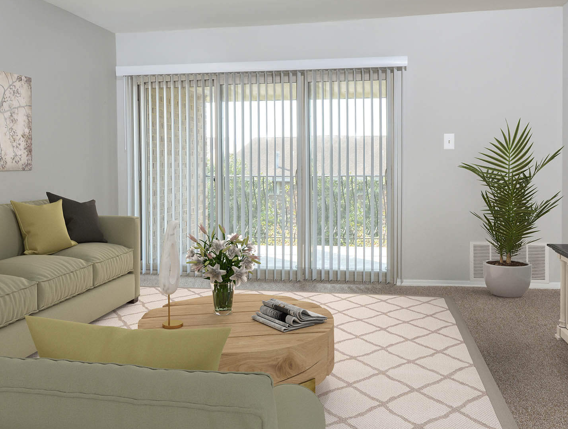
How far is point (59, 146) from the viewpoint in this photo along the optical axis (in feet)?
16.5

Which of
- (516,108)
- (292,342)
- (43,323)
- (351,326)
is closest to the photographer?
(43,323)

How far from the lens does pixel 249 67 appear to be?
562 cm

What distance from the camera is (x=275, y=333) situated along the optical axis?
258cm

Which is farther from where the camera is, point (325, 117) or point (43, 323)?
point (325, 117)

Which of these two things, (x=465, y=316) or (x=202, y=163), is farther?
(x=202, y=163)

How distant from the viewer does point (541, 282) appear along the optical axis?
522cm

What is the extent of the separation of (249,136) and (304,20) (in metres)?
1.28

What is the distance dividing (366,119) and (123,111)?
8.74ft

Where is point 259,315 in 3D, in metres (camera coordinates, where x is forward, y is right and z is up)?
(2.81, -0.13, -0.53)

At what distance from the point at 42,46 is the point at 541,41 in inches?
178

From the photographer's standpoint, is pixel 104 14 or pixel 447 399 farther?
pixel 104 14

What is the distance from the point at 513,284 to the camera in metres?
4.70

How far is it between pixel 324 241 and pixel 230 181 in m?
1.20

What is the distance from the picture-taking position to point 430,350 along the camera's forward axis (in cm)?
342

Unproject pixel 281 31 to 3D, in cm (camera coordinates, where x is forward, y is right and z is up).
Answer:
(563, -3, 187)

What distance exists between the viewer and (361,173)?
5519mm

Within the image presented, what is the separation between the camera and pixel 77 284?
360 centimetres

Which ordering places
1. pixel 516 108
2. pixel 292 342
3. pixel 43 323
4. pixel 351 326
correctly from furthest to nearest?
pixel 516 108 > pixel 351 326 > pixel 292 342 > pixel 43 323

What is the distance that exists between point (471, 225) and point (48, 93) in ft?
13.5

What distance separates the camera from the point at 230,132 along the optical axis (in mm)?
5812

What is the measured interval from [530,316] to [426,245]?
145 centimetres

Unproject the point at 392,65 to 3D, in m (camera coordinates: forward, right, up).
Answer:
(5.36, 1.06, 1.45)
